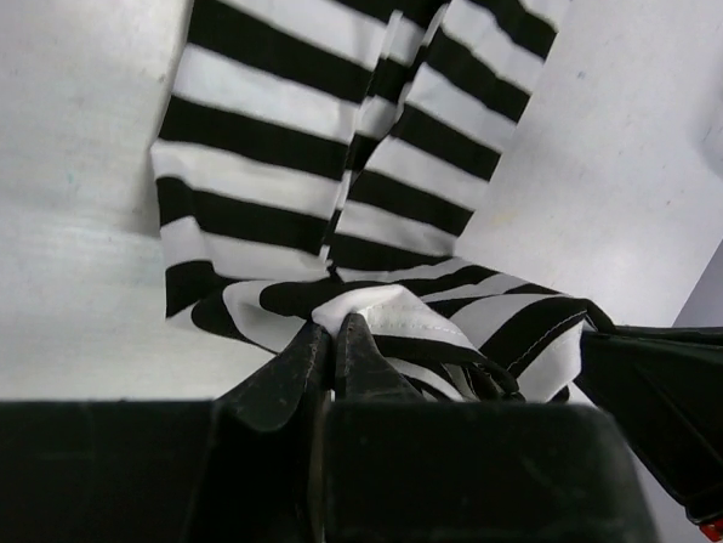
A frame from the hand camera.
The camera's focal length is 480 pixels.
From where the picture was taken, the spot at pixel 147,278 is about 21.6 centimetres away.
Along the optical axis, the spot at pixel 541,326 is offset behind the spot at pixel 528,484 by 16.3 centimetres.
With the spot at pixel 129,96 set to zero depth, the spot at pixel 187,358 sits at 6.5 centimetres.
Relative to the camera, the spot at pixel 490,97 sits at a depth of 28.0 centimetres.
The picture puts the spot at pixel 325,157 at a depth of 23.7 centimetres.
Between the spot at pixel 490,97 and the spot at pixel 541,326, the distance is 15.1 centimetres.
